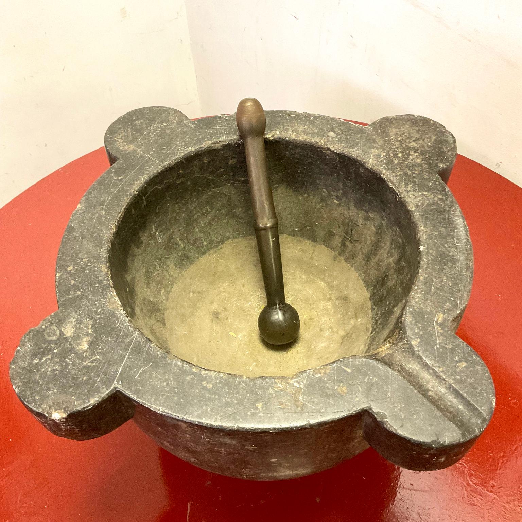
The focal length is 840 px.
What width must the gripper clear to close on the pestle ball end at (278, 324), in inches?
1.8
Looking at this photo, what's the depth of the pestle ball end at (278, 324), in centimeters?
91.6
